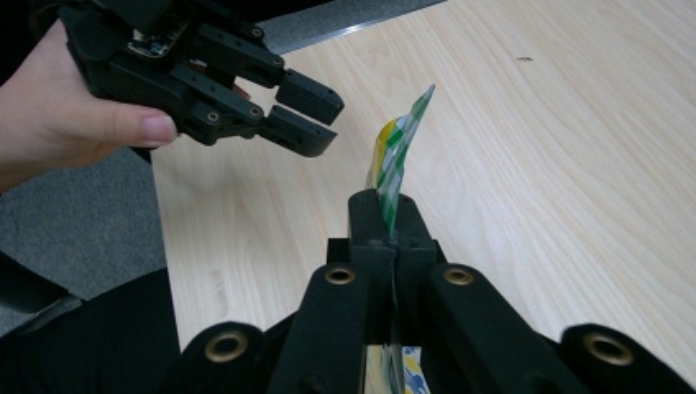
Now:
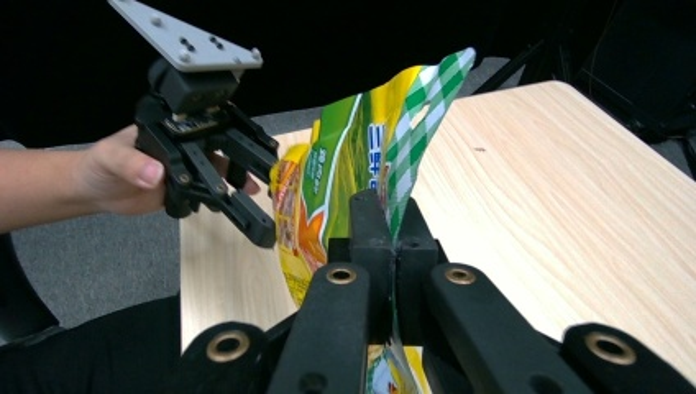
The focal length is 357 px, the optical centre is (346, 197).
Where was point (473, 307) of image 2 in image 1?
on the gripper
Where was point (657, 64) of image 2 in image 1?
out of view
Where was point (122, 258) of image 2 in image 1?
[128, 198]
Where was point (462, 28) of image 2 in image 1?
out of view
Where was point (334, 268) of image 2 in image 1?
on the gripper
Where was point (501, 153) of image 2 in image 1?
[553, 61]
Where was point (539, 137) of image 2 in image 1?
[604, 32]
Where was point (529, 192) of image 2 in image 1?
[591, 115]
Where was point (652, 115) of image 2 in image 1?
out of view
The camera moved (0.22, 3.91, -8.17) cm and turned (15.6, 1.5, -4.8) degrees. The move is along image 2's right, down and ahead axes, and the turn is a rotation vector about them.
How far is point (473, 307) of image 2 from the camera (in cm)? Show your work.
Match in image 1: it moves with the camera, so can't triangulate
Depth ≈ 6.2 cm
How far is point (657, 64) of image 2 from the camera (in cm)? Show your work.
Match in image 1: out of view, so can't triangulate
Depth ≈ 118.1 cm
